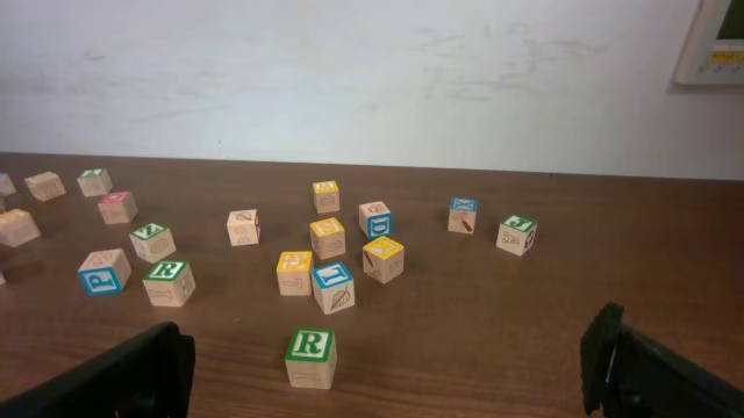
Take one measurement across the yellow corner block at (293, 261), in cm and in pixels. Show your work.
Actual size ≈ 3.1 cm
Edge pixels: (279, 261), (312, 261)
Size in the image = 312 - 279 = 33 px
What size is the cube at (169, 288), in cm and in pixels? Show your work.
Actual size ≈ 4.1 cm
Edge pixels: (169, 261), (169, 305)
Size in the image = 305 - 261 = 44 px
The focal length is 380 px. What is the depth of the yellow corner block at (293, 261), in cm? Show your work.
Distance from the camera = focal length · actual size / size in the image = 380 · 3.1 / 33 = 35.7 cm
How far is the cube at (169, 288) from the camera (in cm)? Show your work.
Distance from the camera = focal length · actual size / size in the image = 380 · 4.1 / 44 = 35.4 cm
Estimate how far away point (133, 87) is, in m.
0.619
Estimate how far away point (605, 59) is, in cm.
50.9
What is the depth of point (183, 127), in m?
0.644
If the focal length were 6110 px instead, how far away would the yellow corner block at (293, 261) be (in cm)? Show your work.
Distance from the camera = focal length · actual size / size in the image = 6110 · 3.1 / 33 = 574.0 cm
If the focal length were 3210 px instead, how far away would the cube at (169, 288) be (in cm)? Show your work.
Distance from the camera = focal length · actual size / size in the image = 3210 · 4.1 / 44 = 299.1 cm
